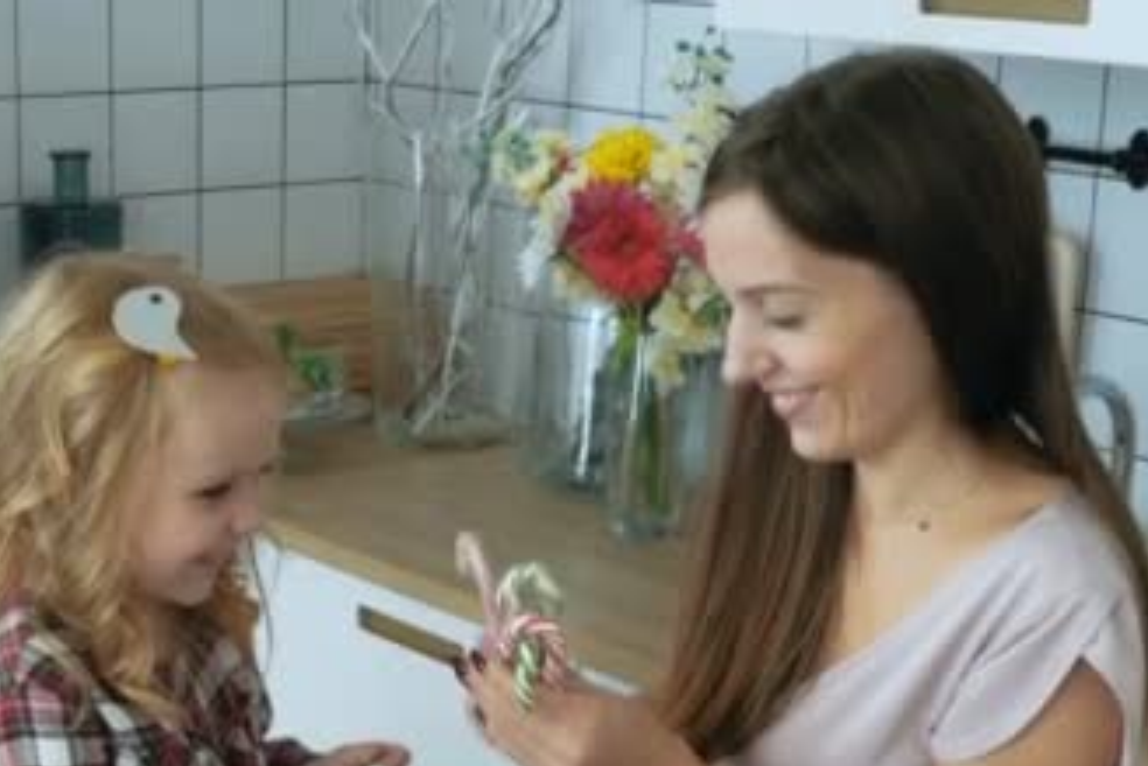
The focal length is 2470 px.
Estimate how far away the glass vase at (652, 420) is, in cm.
271.7
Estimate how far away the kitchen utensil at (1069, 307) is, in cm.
250.6
